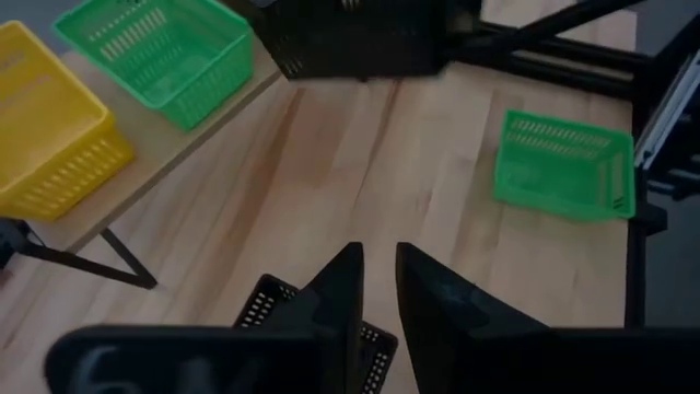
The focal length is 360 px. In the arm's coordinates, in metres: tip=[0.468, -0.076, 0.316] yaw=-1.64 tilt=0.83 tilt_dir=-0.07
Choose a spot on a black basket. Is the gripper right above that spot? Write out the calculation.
Black basket: at (273, 291)
Spot straight below the gripper: (362, 350)
Offset right in the picture: about -0.096 m
Offset up in the picture: about 0.054 m
Picture right, in the arm's axes = (cos(yaw), sin(yaw)) = (cos(-1.64), sin(-1.64)) = (-0.069, -0.998)
Picture up, in the arm's axes = (-sin(yaw), cos(yaw)) = (0.998, -0.069)
Move = offset right * picture right + offset up * picture up = -0.096 * (-0.069, -0.998) + 0.054 * (0.998, -0.069) = (0.061, 0.092) m
New position = tip + move = (0.468, -0.076) + (0.061, 0.092) = (0.529, 0.016) m
Distance to move = sqrt(0.061^2 + 0.092^2) = 0.110 m
Lined up (within 0.02 m)? 0.110 >= 0.02, so no
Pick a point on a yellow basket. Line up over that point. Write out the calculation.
Yellow basket: at (63, 148)
Spot straight below the gripper: (362, 350)
Offset right in the picture: about -0.221 m
Offset up in the picture: about 0.117 m
Picture right, in the arm's axes = (cos(yaw), sin(yaw)) = (cos(-1.64), sin(-1.64)) = (-0.069, -0.998)
Picture up, in the arm's axes = (-sin(yaw), cos(yaw)) = (0.998, -0.069)
Move = offset right * picture right + offset up * picture up = -0.221 * (-0.069, -0.998) + 0.117 * (0.998, -0.069) = (0.132, 0.212) m
New position = tip + move = (0.468, -0.076) + (0.132, 0.212) = (0.600, 0.136) m
Distance to move = sqrt(0.132^2 + 0.212^2) = 0.250 m
Lined up to begin with (within 0.02 m)? 0.250 >= 0.02, so no
